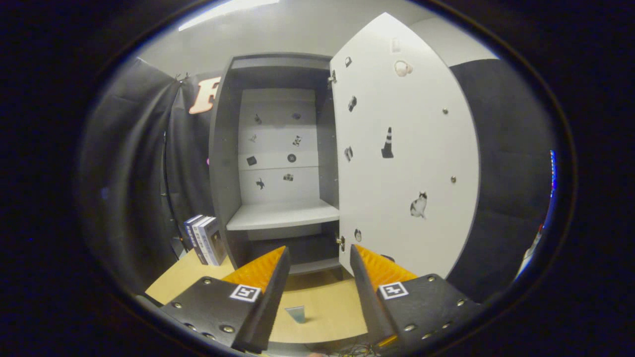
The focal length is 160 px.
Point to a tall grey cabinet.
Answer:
(278, 163)

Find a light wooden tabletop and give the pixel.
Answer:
(327, 307)

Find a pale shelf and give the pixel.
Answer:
(283, 215)

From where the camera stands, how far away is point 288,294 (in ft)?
0.778

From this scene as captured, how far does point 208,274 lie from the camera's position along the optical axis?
253 millimetres
